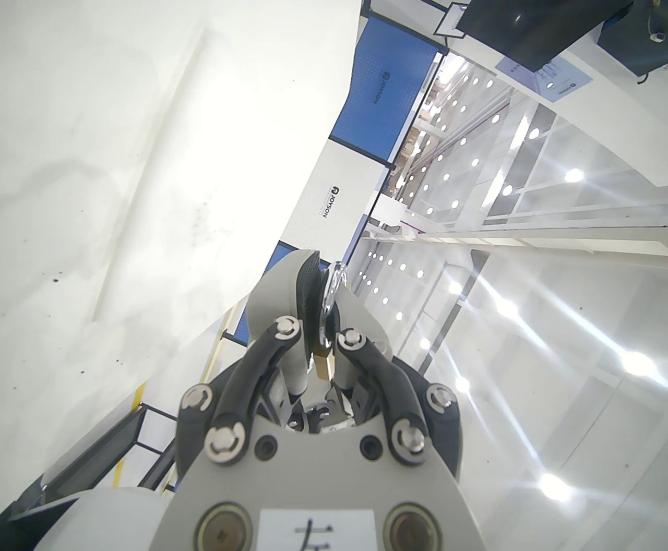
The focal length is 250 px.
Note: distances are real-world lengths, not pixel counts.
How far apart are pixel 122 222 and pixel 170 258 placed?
0.234 feet

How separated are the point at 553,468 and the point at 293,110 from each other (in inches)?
339.71

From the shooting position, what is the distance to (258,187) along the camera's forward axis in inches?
13.34

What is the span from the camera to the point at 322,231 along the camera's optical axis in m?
3.296

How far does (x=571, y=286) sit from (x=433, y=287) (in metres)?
3.539

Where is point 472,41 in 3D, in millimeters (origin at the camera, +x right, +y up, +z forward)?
(1662, 2645, 2581)

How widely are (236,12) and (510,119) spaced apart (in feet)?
27.748

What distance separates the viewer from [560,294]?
572.3 centimetres

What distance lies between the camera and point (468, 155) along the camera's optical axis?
746.9cm

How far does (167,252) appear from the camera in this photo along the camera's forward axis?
0.206m

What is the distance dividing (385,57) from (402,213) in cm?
568.6

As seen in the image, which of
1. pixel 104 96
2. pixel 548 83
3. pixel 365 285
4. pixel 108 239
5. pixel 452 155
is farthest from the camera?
pixel 365 285

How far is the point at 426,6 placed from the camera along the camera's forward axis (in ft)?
7.861

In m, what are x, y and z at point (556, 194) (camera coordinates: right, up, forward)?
(5.042, 1.780, 5.138)

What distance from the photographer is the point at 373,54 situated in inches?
113.10

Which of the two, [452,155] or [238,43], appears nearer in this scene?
[238,43]

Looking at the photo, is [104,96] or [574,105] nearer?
[104,96]

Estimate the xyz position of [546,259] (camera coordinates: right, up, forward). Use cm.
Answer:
(561.6, 44.3, 607.0)

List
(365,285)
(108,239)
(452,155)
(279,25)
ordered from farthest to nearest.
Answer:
(365,285)
(452,155)
(279,25)
(108,239)

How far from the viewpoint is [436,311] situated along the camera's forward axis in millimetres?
8141

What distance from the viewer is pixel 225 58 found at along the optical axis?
15.8cm

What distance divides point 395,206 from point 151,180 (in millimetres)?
8689

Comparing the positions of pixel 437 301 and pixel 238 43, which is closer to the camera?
pixel 238 43
